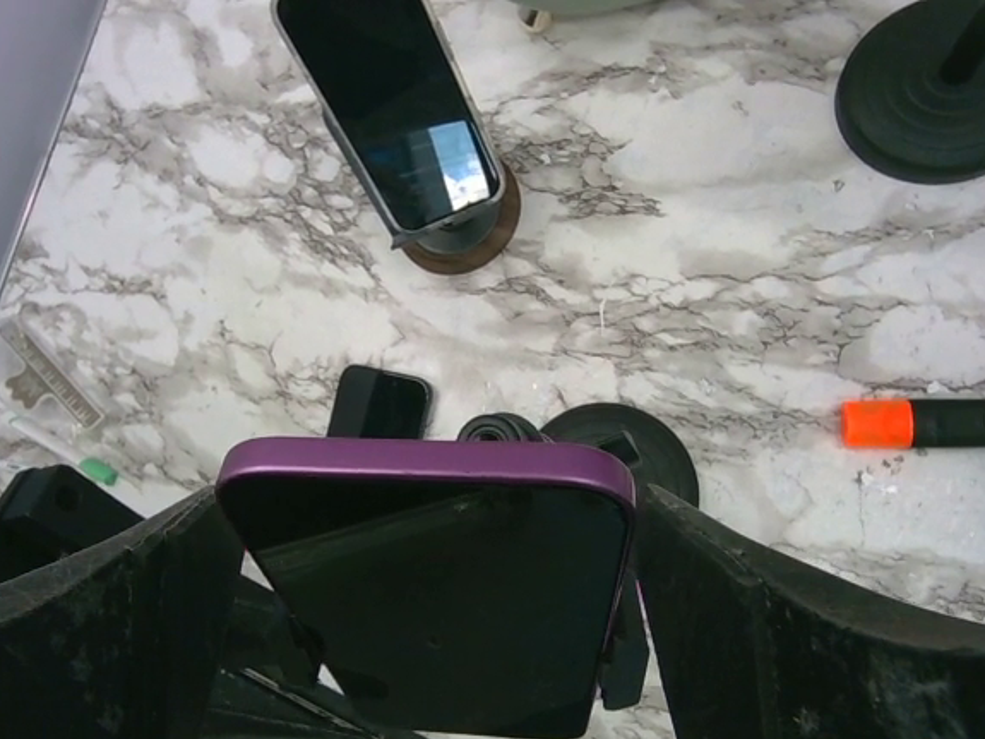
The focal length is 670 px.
In the left-right direction, how far is the black phone located at (379, 403) from the fingers? I need it in centimetres. 4.9 cm to the left
The small stand located at (920, 84) is on the left or the right of the end effector? Right
Relative to the gripper, how far over to the left or right is the purple phone located at (447, 570)? I need it in centimetres. 0.3 cm to the right
how far ahead along the gripper direction is the black phone located at (379, 403)
I need it in centimetres. ~23.0 cm
Where along the depth axis is the purple phone located at (447, 570), counting from the camera? I need it in centimetres. ~14.6 cm
How far off is the small stand located at (920, 84) from whoever took this picture? I need it in centimetres. ~38.2 cm
